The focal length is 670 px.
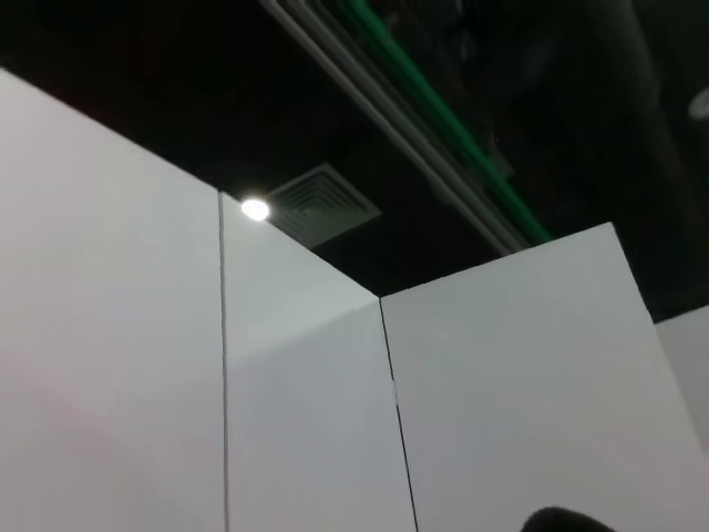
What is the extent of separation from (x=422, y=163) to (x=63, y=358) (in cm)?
248.4

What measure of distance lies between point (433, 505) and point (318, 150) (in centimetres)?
192.7

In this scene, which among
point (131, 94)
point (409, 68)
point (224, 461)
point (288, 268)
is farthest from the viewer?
point (409, 68)

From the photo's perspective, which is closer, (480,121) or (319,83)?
(319,83)

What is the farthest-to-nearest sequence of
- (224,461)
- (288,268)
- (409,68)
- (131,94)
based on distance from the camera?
(409,68)
(131,94)
(288,268)
(224,461)

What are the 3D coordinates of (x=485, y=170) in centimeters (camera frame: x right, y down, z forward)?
(66.4, -47.7, 324.5)

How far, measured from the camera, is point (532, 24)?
272.7 cm

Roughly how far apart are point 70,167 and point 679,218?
370.4 cm

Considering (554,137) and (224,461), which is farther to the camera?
(554,137)

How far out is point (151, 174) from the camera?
71.8 cm

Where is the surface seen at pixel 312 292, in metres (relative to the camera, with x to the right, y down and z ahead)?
(-0.047, 0.031, 0.924)

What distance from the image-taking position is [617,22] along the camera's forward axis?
8.980ft

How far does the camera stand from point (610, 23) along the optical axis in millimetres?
2739

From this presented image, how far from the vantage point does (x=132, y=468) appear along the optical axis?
56.0cm

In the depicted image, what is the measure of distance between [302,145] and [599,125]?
4.728 feet

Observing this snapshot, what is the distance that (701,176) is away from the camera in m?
3.478

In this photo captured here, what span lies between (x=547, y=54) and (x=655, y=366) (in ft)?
7.278

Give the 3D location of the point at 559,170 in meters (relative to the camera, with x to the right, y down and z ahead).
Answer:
(1.039, -0.486, 3.318)

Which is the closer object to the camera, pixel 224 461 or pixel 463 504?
pixel 224 461

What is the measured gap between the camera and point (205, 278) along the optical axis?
2.394ft

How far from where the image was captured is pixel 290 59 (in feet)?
7.661

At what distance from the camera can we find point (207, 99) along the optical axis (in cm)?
234.2

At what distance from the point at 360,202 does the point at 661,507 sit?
7.278ft
